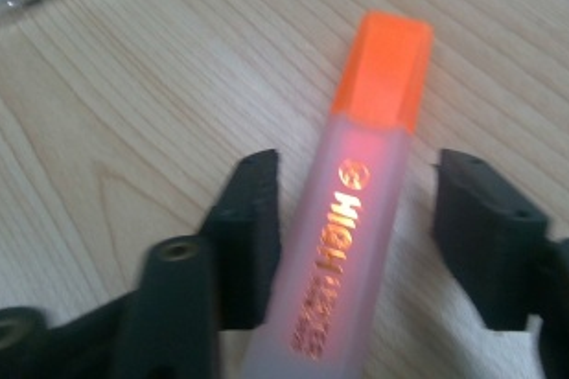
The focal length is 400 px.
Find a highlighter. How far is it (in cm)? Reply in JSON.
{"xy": [352, 232], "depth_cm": 9.5}
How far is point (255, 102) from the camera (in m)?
0.127
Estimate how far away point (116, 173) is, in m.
0.116
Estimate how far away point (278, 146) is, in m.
0.120
